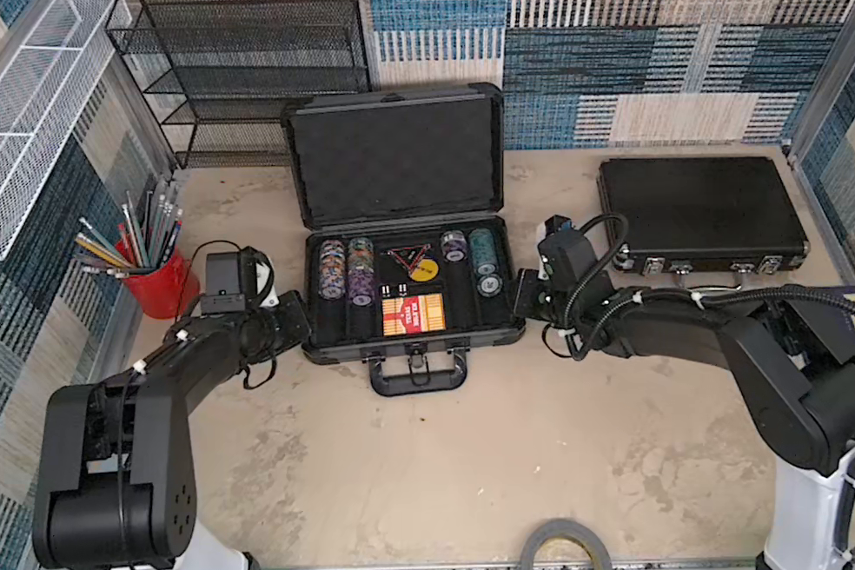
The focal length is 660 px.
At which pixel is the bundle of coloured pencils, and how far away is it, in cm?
(146, 237), 97.8 cm
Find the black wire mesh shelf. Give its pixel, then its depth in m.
(195, 34), 1.062 m
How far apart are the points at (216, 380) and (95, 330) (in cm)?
51.9
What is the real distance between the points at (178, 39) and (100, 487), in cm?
79.4
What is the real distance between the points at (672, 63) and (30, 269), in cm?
102.7
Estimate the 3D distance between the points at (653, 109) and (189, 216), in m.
0.853
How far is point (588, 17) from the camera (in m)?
1.064
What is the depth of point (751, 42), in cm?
110.0
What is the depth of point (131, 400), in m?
0.503
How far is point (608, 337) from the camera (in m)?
0.740
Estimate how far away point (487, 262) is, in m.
1.032
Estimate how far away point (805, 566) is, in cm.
62.3
